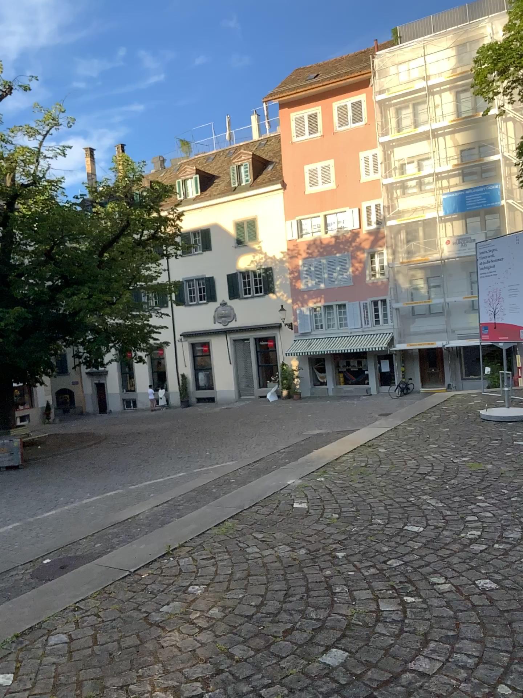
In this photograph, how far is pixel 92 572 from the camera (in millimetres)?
3242

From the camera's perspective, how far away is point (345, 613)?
2.61 metres

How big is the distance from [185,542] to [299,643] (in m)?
1.43

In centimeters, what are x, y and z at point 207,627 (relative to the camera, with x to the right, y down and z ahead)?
(-24, 127, 260)

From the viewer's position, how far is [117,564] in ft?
11.0

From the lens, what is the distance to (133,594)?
2.97m

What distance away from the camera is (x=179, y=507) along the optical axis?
181 inches

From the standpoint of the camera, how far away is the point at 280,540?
3.60 metres

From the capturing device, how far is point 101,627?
2.66 m

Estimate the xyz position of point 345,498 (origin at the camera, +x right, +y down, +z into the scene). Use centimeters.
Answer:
(64, 118, 438)

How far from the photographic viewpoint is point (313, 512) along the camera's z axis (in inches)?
161

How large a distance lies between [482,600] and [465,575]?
0.83ft

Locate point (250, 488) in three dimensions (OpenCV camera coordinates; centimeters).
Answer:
(-8, 123, 488)

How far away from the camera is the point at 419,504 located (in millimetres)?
4102
